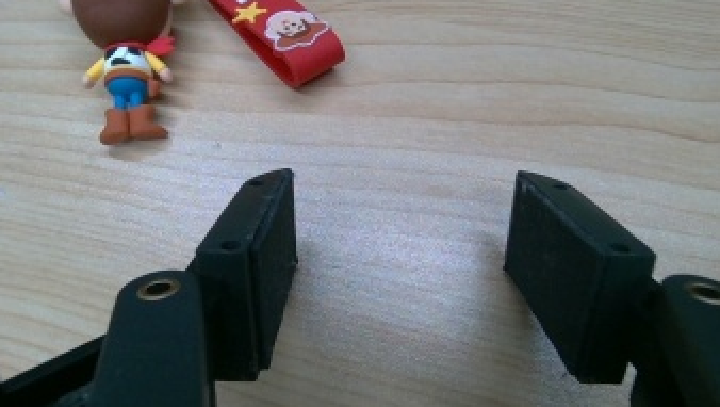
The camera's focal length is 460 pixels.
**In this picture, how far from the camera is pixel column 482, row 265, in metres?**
0.109 m

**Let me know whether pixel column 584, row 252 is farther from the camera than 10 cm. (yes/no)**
no

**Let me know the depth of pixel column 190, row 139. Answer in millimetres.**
126 mm

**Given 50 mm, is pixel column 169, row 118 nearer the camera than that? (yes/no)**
no

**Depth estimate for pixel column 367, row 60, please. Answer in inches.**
5.5 in

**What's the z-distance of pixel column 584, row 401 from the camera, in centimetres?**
9.5 cm

